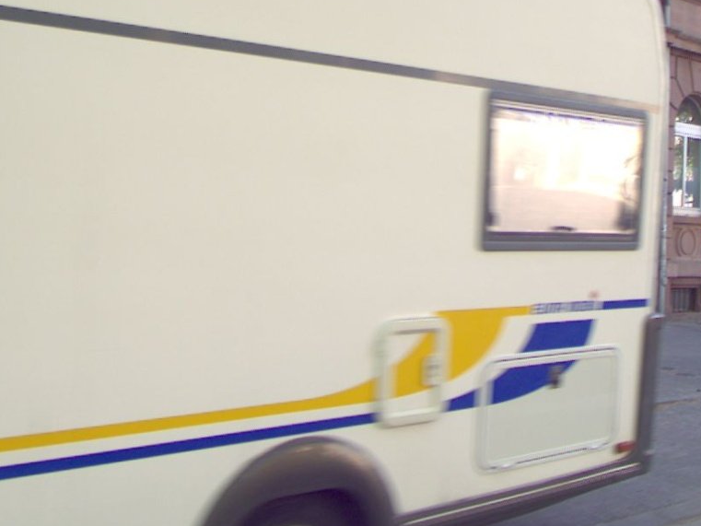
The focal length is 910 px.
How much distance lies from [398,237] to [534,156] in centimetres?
81

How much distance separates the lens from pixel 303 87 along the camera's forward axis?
10.4 feet

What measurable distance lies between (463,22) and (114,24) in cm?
141

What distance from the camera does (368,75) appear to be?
333 cm

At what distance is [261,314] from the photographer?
316cm

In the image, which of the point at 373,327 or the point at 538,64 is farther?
the point at 538,64

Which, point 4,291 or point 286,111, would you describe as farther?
point 286,111

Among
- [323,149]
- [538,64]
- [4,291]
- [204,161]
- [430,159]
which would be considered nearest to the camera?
[4,291]

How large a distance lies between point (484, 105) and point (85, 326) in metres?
1.77

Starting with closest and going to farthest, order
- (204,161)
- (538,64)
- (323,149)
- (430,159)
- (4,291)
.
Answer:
1. (4,291)
2. (204,161)
3. (323,149)
4. (430,159)
5. (538,64)

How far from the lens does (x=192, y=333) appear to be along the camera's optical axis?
9.84 ft

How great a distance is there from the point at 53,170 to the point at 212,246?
565 mm

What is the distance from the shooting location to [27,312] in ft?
8.89

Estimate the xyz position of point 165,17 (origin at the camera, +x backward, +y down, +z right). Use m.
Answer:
(-2.88, -0.74, -0.57)

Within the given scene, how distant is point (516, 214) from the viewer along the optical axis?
3850 millimetres

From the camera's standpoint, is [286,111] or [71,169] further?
[286,111]

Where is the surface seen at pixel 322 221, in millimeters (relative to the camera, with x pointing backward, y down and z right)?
(-3257, -142, -95)

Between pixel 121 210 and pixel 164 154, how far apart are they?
218 mm

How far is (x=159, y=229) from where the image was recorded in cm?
291

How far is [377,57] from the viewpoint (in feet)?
10.8

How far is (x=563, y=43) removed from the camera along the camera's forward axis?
389 centimetres

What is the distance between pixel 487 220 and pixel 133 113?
4.97 feet

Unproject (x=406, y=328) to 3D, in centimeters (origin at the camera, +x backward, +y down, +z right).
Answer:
(-352, 24, 22)
